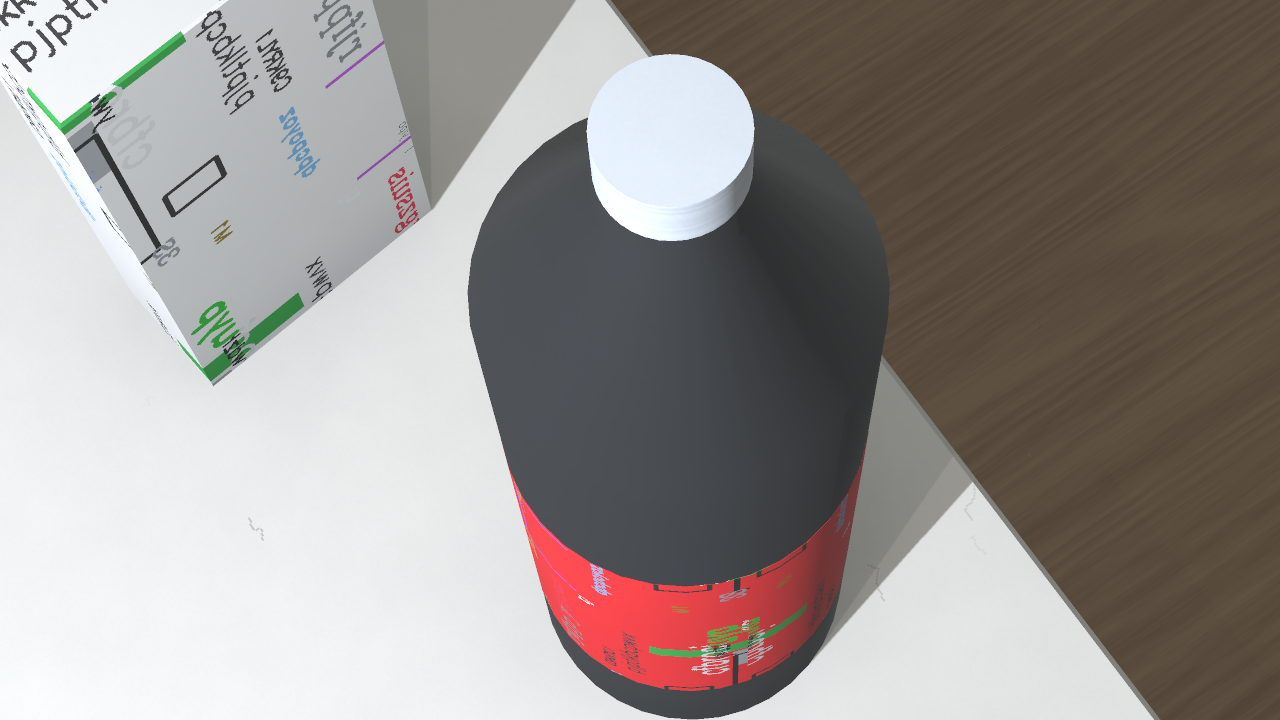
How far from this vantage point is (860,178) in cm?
154.3

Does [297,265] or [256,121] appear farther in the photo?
[297,265]

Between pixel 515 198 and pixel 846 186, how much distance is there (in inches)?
2.71

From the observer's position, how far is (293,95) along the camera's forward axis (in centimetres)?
65.9

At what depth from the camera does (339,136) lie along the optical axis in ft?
2.285

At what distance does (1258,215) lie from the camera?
5.009 feet

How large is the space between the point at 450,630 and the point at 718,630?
13.7 centimetres

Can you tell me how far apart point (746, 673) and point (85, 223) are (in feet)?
0.858

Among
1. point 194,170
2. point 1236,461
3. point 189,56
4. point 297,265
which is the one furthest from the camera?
point 1236,461

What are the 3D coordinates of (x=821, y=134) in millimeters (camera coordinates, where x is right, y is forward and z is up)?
(113, 1554, 140)

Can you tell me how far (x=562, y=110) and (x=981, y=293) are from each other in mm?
760

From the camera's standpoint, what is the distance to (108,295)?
2.546ft

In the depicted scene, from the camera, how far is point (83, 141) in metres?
0.600

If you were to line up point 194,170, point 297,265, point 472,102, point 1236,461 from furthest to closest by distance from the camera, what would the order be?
point 1236,461 > point 472,102 > point 297,265 > point 194,170

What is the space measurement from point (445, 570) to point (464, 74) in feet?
0.534

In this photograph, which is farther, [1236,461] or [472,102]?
[1236,461]

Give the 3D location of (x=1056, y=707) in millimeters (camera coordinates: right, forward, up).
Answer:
(120, 724, -100)

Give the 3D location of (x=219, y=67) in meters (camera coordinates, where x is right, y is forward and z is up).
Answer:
(-0.104, 0.620, 0.072)

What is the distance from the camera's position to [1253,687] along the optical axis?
1.430 m

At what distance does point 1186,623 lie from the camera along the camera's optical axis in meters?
1.444

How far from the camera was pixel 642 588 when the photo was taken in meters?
0.586

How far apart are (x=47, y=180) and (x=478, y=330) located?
317 mm

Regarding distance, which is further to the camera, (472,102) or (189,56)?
(472,102)
